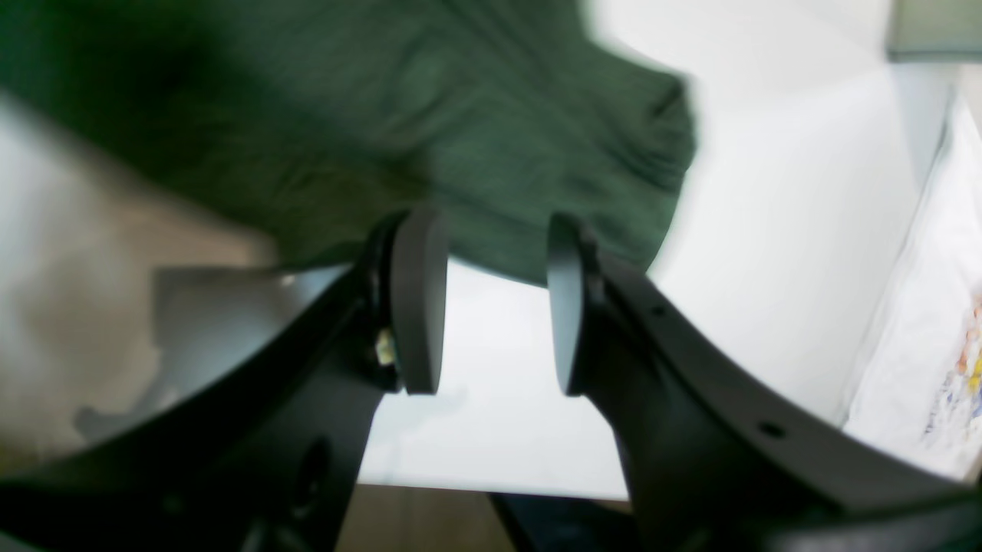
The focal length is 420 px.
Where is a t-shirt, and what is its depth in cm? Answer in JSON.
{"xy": [461, 116], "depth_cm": 20.6}
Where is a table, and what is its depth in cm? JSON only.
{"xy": [766, 267], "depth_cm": 30.8}
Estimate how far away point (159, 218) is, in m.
0.169
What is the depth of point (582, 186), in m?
0.238
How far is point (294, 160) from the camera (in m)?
0.183
